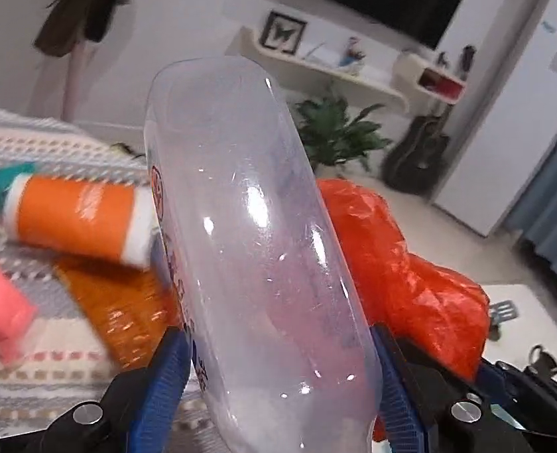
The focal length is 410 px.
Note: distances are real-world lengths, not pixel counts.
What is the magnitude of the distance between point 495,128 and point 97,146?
91.46 inches

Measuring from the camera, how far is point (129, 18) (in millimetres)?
1455

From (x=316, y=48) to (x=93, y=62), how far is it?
1.030m

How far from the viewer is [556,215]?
221.4 cm

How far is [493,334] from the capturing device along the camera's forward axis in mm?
1004

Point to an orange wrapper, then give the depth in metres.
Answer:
(121, 305), 0.273 metres

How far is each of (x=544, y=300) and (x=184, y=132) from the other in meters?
2.658

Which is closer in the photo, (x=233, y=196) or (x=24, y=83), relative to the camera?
(x=233, y=196)

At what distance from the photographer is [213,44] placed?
1.665 metres

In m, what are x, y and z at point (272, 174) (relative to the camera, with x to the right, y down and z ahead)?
(-0.002, -0.015, 0.120)

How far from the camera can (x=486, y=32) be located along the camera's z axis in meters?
2.047

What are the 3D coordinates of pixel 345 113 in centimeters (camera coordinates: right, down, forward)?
(34.1, -58.2, 202.2)

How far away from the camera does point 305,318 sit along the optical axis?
0.347 ft

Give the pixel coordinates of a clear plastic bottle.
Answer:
[266,272]

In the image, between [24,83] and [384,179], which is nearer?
[24,83]

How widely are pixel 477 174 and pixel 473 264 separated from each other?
0.574 metres

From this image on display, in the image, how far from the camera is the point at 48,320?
0.246 metres

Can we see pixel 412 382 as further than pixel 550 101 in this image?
No

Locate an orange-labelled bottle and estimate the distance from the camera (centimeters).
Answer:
(79, 219), 26.6 centimeters

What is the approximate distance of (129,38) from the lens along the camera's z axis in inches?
59.56
